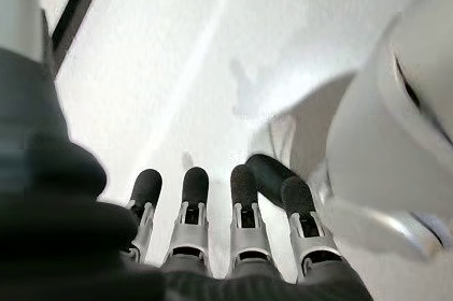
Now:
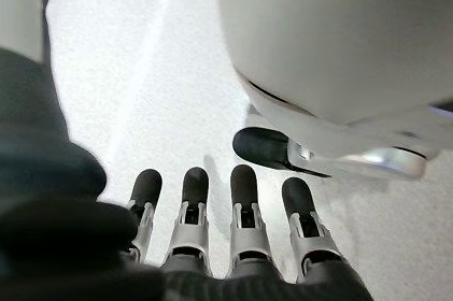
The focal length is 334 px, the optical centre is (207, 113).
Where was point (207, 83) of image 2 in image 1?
[258, 90]
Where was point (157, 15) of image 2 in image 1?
[213, 13]
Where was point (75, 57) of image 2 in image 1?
[123, 47]
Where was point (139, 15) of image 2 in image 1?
[194, 11]
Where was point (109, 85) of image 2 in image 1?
[155, 80]
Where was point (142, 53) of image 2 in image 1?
[193, 51]
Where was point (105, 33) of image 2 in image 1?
[157, 26]
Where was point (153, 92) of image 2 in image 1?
[200, 93]
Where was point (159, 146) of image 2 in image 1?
[202, 150]
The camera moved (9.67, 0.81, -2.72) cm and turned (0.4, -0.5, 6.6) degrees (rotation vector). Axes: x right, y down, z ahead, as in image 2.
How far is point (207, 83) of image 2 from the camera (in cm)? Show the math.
Same point in image 1: (258, 90)
Lens distortion: small
Corrected for the turn = (258, 90) rotated by (-0.4, 0.5, -6.6) degrees = (258, 86)
Disparity in x = 258 − 207 = 51 px
Pixels from centre = 258 − 207 = 51 px
Depth = (focal length × move right − pixels from centre × move ahead) ÷ disparity = (334 × 9.67 − 51 × (-2.72)) ÷ 51 = (3229.78 − (-138.72)) ÷ 51 = 3368.5 ÷ 51 = 66.0 cm
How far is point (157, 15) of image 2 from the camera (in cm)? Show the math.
Same point in image 1: (213, 13)
Lens distortion: small
Corrected for the turn = (213, 13) rotated by (-0.4, 0.5, -6.6) degrees = (205, 15)
Disparity in x = 205 − 157 = 48 px
Pixels from centre = 205 − 207 = -2 px
Depth = (focal length × move right − pixels from centre × move ahead) ÷ disparity = (334 × 9.67 − (-2) × (-2.72)) ÷ 48 = (3229.78 − 5.44) ÷ 48 = 3224.34 ÷ 48 = 67.2 cm
